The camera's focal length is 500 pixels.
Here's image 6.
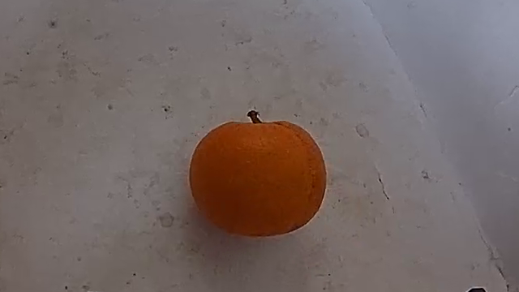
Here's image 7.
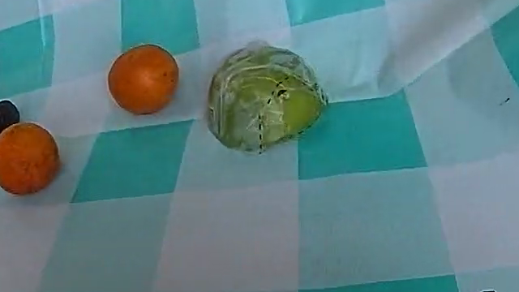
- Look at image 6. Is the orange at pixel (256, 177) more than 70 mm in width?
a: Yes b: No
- b
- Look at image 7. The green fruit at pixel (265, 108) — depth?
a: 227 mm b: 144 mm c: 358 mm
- a
